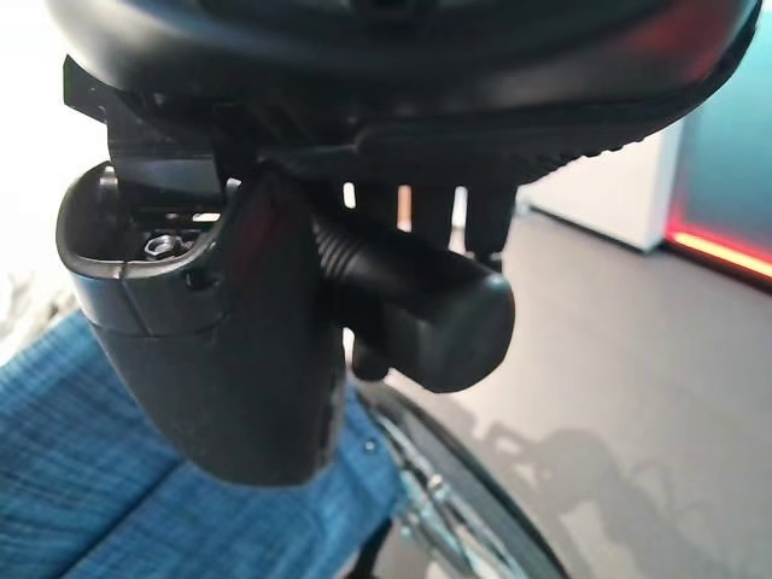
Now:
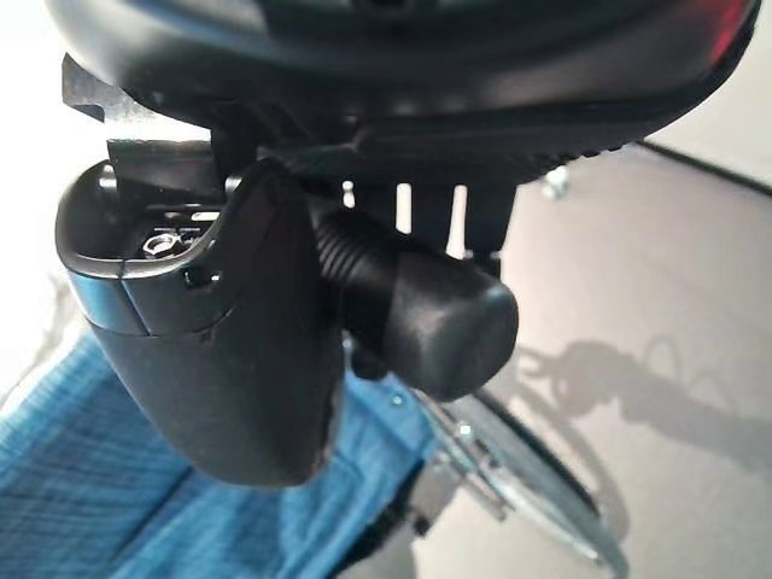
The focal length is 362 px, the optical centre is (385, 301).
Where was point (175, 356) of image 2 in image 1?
on the gripper
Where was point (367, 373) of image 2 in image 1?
on the gripper
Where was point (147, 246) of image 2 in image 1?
on the gripper
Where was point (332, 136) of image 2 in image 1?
on the gripper
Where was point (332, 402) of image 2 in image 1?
on the gripper
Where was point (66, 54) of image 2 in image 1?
on the gripper
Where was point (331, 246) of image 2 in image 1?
moved
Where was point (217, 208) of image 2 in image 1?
on the gripper
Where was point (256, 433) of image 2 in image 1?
on the gripper
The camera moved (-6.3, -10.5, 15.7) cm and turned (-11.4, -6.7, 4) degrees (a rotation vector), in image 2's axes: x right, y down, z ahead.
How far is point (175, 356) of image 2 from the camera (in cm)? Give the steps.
Same point in image 1: it moves with the camera, so can't triangulate
Depth ≈ 6.2 cm
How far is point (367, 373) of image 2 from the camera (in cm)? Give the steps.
Same point in image 1: it moves with the camera, so can't triangulate
Depth ≈ 12.7 cm
